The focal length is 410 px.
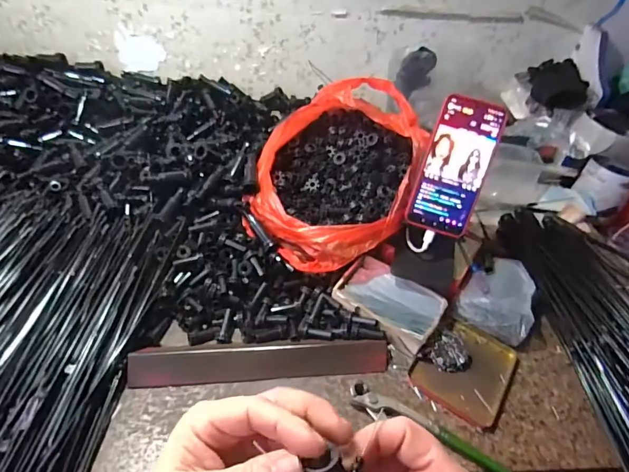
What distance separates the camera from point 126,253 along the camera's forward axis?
20.15 inches

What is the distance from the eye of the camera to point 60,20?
709 mm

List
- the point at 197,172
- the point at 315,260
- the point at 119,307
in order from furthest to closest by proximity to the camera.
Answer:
the point at 197,172
the point at 315,260
the point at 119,307

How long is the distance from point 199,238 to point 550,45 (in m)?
0.74

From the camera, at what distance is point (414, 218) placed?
522mm

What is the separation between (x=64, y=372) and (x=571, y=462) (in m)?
0.53

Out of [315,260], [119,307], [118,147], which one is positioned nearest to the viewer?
[119,307]

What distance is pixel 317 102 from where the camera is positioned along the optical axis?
1.935ft

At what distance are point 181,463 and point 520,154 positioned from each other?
2.307ft

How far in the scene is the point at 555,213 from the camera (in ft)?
2.37

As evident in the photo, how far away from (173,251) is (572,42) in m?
0.81

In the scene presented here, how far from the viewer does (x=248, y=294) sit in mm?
535

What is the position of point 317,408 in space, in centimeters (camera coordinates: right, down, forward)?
(0.2, 9.0, 21.5)

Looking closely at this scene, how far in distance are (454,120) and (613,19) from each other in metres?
0.57

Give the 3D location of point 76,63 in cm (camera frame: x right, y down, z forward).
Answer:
(-43.4, -31.6, 75.5)

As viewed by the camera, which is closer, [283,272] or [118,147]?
[283,272]

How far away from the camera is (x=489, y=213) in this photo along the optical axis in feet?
2.33

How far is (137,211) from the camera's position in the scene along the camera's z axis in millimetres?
578

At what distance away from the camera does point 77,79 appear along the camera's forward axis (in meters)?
0.73

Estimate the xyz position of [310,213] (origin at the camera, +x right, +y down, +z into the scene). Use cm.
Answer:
(-0.5, -3.0, 55.6)

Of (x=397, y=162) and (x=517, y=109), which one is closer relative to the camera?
(x=397, y=162)

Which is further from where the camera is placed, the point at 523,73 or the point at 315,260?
the point at 523,73

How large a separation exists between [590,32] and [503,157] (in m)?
0.32
